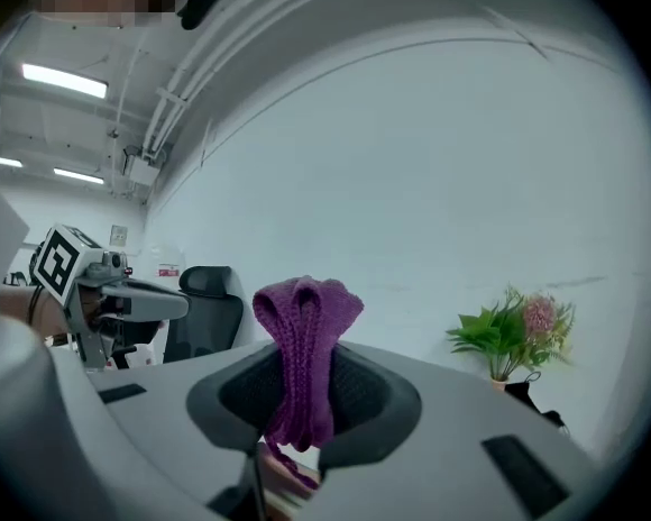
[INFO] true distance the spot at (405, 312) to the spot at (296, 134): 85.9 centimetres
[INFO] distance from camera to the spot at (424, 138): 43.2 centimetres
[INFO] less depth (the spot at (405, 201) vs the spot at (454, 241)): The spot at (454, 241)
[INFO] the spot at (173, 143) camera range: 186.7 centimetres
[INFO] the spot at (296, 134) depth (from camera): 68.2 centimetres
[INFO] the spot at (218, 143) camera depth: 110.4 centimetres
